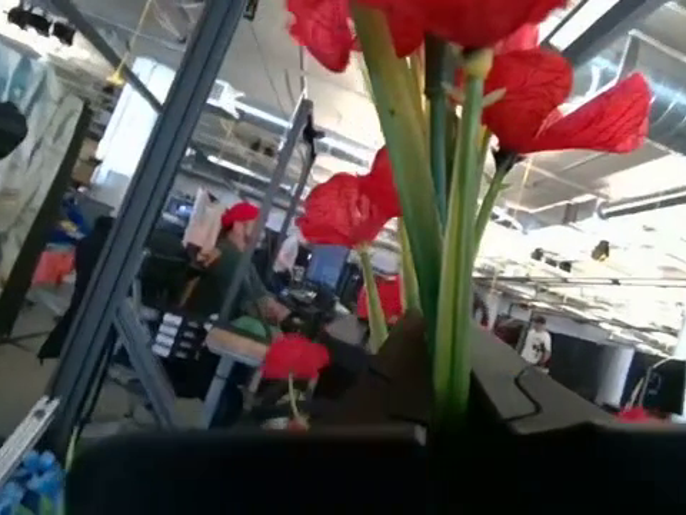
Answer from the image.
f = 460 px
Estimate the distance from the camera to the surface at (340, 57). [feet] 0.3 feet
Give me the direct distance from the surface at (126, 223) to the surface at (12, 255). [feet] 9.6 feet
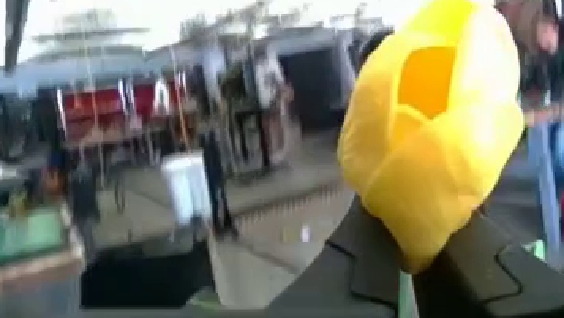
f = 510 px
Estimate the distance from the camera to the surface at (293, 269). [feet] 11.9 feet
Give me the direct distance from the surface at (457, 108) to the surface at (506, 285). [feet] 0.1 feet
